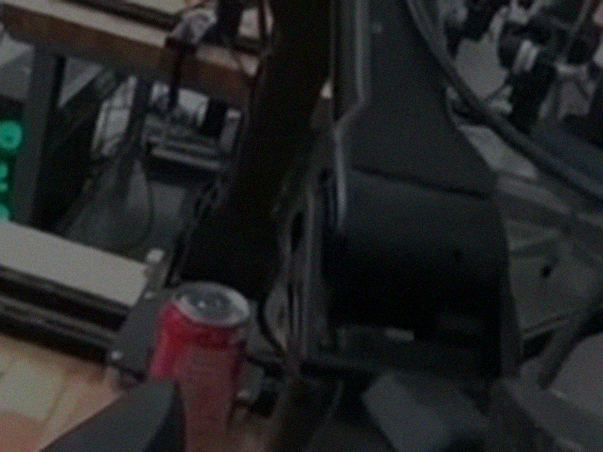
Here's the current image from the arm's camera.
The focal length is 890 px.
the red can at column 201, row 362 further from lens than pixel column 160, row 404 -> Yes
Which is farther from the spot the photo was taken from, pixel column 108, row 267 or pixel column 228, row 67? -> Pixel column 228, row 67
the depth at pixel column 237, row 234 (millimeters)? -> 651mm
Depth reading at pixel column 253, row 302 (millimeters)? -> 678mm
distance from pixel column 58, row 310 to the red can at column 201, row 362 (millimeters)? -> 213mm
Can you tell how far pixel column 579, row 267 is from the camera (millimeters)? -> 3546mm
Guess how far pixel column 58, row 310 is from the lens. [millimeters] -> 769mm
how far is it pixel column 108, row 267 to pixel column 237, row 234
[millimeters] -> 254mm
